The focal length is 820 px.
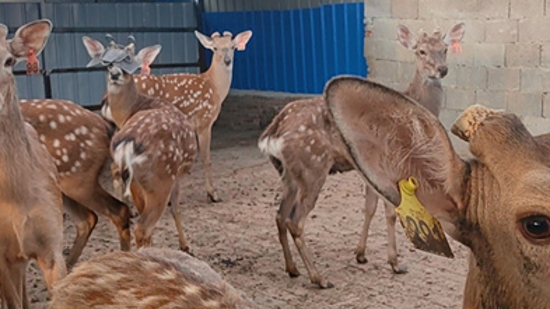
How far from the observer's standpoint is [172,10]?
17.3 metres

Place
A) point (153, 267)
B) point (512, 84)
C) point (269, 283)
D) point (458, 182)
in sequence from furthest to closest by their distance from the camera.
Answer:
1. point (512, 84)
2. point (269, 283)
3. point (153, 267)
4. point (458, 182)

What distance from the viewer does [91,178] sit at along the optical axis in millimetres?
6913

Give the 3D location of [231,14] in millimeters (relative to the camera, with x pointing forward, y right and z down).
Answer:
(16730, -830, -2768)

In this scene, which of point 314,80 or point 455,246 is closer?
point 455,246

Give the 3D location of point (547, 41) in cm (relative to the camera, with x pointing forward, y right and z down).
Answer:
(935, 316, -132)

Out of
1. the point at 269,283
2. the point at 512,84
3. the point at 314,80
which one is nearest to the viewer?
the point at 269,283

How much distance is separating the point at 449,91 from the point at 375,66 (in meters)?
1.92

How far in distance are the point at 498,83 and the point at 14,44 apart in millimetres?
6537

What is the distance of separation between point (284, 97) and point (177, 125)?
7640 mm

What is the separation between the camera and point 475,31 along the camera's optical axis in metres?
10.4

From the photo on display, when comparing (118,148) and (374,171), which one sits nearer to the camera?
(374,171)

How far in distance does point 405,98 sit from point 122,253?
1.35 m

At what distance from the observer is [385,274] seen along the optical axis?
6.50m

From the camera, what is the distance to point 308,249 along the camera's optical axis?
7.29 m

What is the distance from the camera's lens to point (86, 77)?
1589 cm

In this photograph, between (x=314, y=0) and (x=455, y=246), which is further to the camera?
(x=314, y=0)

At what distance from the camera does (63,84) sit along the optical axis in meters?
15.6

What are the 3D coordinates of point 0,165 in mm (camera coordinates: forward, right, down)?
(4725, -1490, 67)

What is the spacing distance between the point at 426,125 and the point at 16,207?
137 inches

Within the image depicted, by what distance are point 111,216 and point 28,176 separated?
6.32 ft

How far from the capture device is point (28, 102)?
746 cm

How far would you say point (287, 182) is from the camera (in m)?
6.83
